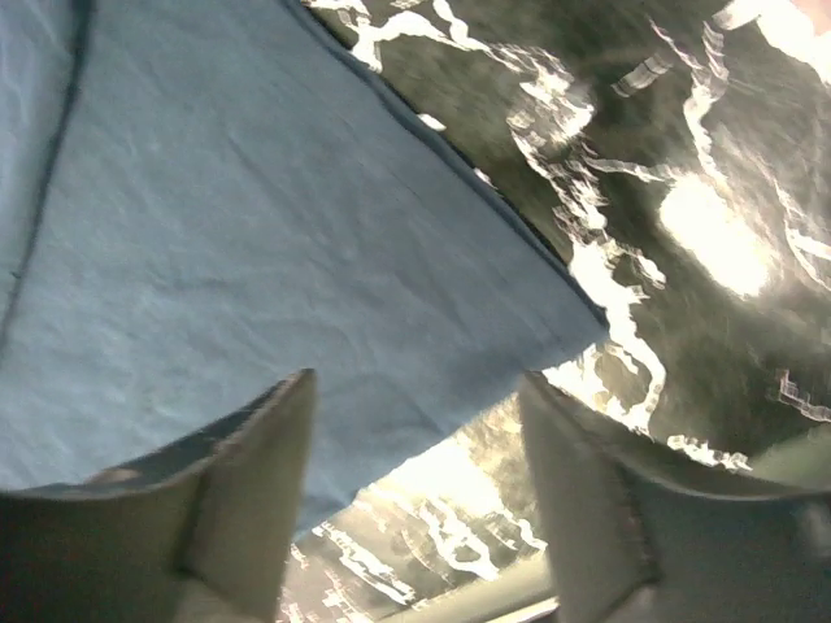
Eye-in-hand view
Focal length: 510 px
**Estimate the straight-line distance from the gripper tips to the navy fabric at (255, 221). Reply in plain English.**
approx 120 mm

